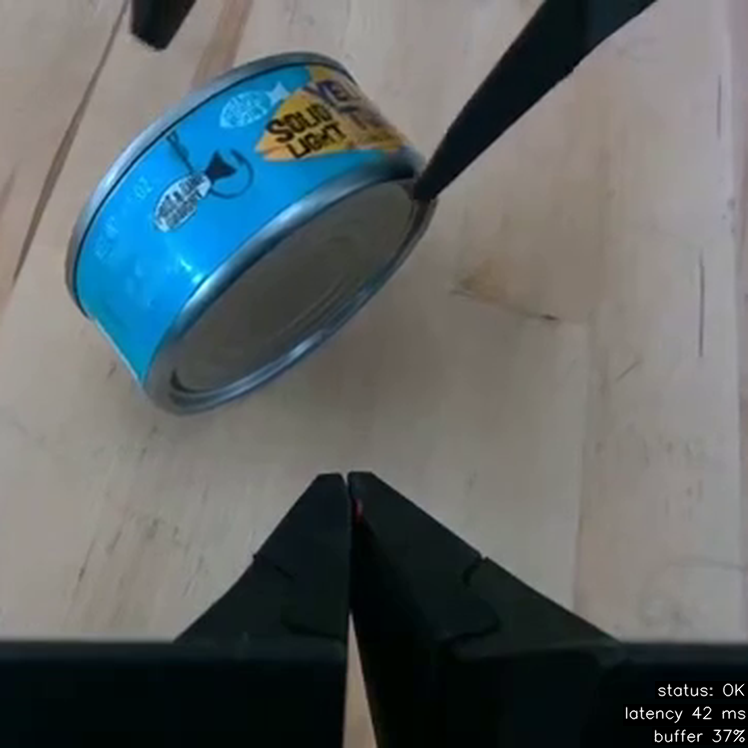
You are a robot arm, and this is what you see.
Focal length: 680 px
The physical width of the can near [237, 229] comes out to 3 inches.
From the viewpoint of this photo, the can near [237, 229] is 5 inches away.
